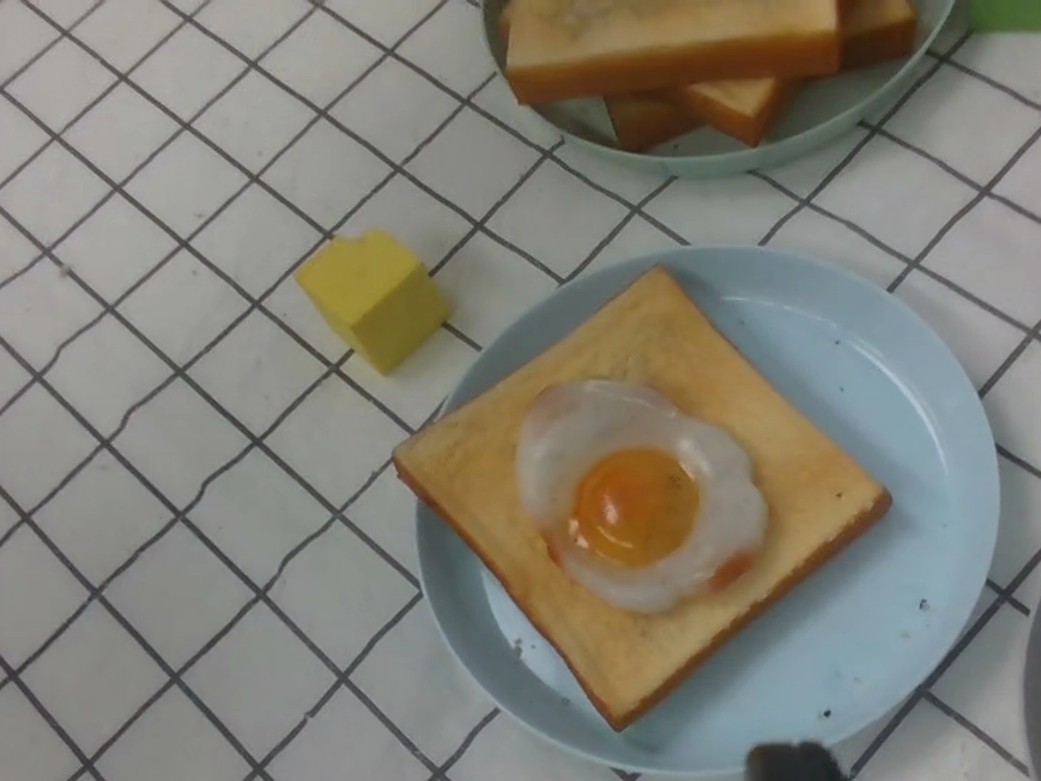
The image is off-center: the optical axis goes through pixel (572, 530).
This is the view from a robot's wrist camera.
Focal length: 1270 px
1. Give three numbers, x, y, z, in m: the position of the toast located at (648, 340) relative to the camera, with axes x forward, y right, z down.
(0.438, 0.026, -0.065)
